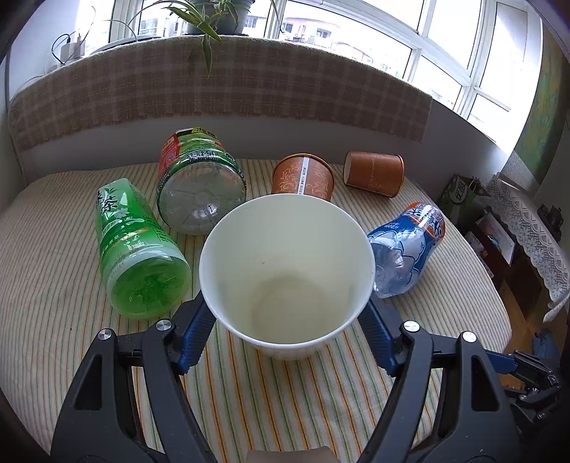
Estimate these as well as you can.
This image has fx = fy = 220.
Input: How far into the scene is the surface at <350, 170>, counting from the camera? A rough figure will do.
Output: 302 mm
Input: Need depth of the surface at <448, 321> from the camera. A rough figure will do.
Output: 181 mm
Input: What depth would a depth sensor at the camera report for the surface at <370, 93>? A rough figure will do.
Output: 334 mm
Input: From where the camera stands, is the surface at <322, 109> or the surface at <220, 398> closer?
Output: the surface at <220, 398>
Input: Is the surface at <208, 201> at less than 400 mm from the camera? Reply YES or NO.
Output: YES
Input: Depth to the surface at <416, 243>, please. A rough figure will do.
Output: 163 mm
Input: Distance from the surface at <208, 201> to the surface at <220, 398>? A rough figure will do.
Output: 160 mm
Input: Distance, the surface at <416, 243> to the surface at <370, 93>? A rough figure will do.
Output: 318 mm
